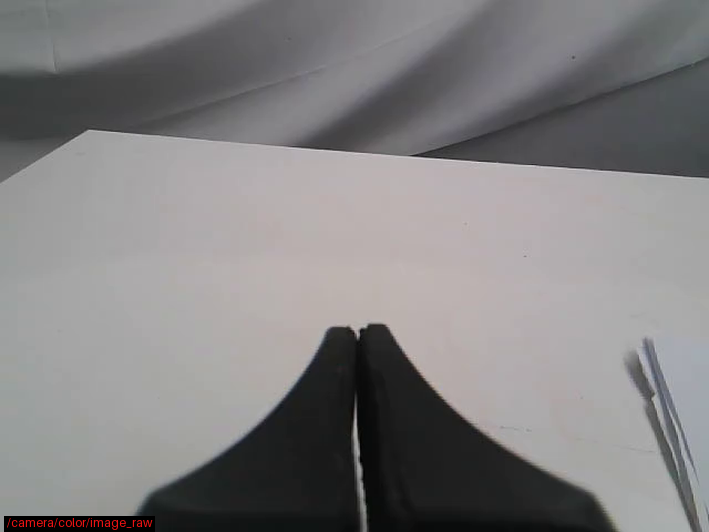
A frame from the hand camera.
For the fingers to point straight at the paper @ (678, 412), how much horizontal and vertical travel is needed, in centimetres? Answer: right: 19.5 centimeters, down: 14.1 centimeters
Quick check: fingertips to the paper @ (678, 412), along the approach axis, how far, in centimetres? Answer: 17.5 centimeters
